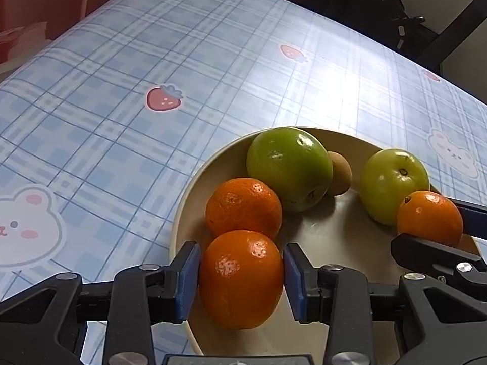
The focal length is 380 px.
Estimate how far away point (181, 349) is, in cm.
14.6
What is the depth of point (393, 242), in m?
0.181
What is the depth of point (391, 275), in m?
0.203
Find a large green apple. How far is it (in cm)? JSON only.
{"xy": [290, 168], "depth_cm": 18.8}
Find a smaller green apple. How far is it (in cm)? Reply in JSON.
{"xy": [393, 184], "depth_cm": 20.7}
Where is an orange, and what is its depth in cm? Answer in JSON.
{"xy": [242, 276], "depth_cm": 12.7}
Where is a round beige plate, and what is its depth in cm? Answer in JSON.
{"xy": [192, 203], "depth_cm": 17.7}
